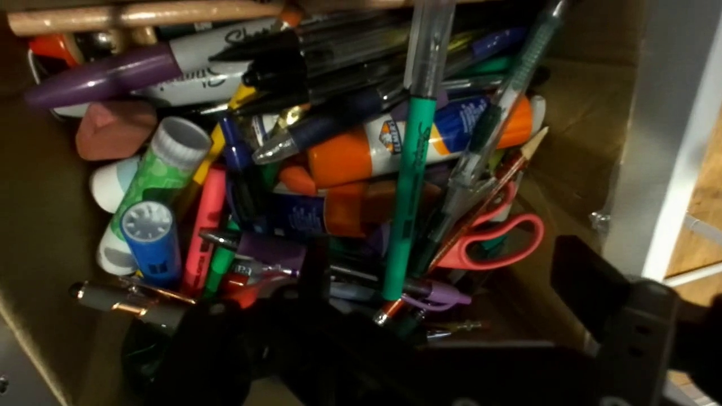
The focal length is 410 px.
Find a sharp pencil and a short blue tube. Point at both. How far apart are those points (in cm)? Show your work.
Sharp pencil: pixel (510, 170), depth ≈ 20.6 cm
Short blue tube: pixel (155, 253), depth ≈ 15.6 cm
Offset across the image ≈ 15.6 cm
Depth offset = 20.6 - 15.6 = 5.0 cm
Distance = √(offset across the image² + depth offset²) = √(15.6² + 5.0²) = 16.4 cm
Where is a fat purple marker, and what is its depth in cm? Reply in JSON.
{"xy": [130, 70], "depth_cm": 14.6}
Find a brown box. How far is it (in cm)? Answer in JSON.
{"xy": [598, 107], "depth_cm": 17.4}
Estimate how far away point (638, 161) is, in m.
0.168
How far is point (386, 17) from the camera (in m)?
0.162
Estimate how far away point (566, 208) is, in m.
0.203
